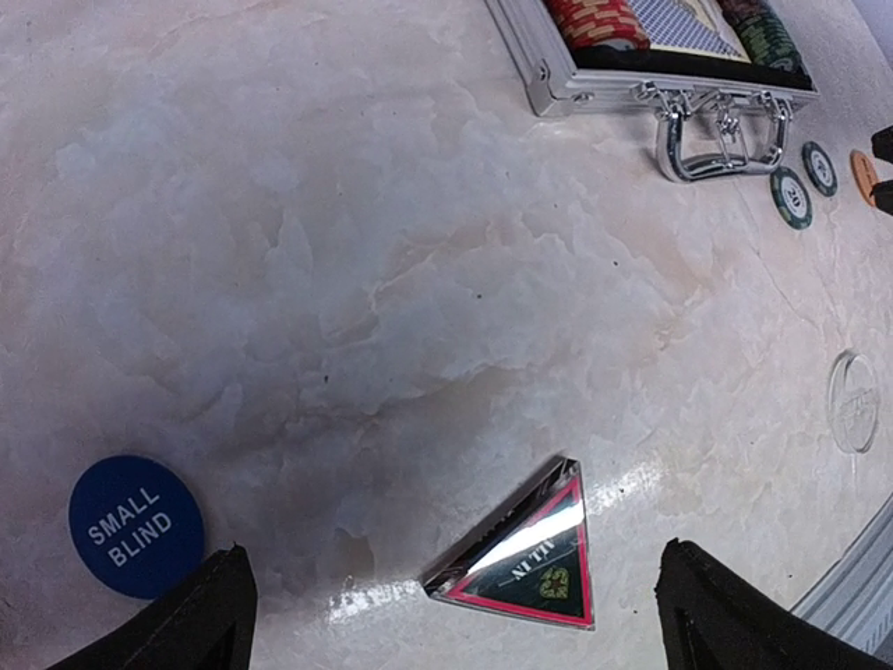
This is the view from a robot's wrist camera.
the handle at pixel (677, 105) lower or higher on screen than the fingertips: Higher.
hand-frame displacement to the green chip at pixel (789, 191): 202 mm to the right, 60 mm up and 186 mm forward.
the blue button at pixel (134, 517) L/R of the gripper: Left.
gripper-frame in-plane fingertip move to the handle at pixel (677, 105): 98 mm to the right and 96 mm up.
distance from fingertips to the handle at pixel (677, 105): 199 mm.
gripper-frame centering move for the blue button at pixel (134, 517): 101 mm to the left and 21 mm down.
